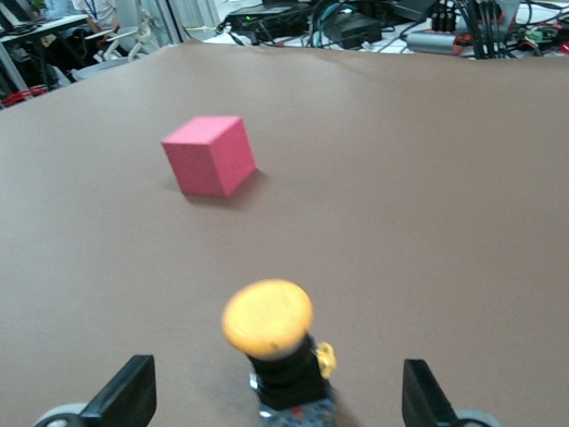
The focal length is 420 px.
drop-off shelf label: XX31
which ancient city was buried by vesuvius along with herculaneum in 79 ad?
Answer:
pompeii
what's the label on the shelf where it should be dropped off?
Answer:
XX31
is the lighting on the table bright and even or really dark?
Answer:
fairly bright and even
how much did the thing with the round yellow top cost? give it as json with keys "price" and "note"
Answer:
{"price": null, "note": "can't tell the price from a photo"}
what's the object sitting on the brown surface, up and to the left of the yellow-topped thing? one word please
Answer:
cube
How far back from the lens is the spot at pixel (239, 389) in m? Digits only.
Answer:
0.23
